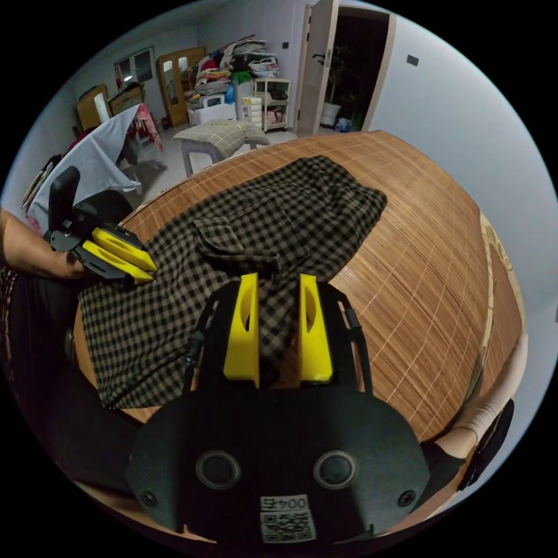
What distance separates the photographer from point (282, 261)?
0.26 m

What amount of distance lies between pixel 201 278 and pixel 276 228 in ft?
0.51

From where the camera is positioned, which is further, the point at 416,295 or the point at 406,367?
the point at 416,295

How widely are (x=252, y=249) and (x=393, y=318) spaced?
28.1 cm

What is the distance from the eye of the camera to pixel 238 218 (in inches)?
11.28

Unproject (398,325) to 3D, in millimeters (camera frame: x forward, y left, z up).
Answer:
(245, -217, -76)

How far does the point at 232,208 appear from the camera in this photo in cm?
30.3

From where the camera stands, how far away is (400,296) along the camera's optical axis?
0.876 ft

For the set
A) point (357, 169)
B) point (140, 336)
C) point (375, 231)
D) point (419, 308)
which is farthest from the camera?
point (357, 169)

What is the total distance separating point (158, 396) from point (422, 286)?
534 mm

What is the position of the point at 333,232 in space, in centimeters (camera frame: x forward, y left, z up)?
(27.4, -9.6, 9.2)

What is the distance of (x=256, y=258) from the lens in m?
0.24

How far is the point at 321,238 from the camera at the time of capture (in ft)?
0.92

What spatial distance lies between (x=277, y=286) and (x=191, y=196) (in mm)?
324

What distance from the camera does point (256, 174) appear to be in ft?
1.23

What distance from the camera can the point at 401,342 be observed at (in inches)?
9.18

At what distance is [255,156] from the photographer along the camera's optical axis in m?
0.42

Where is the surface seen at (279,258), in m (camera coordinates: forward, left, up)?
(0.253, 0.000, 0.039)

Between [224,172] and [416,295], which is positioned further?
[224,172]

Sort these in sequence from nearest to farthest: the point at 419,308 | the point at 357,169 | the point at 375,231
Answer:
the point at 419,308
the point at 375,231
the point at 357,169

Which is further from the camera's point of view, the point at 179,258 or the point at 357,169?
the point at 357,169

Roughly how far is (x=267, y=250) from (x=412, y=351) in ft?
1.06

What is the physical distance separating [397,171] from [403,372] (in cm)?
72.9
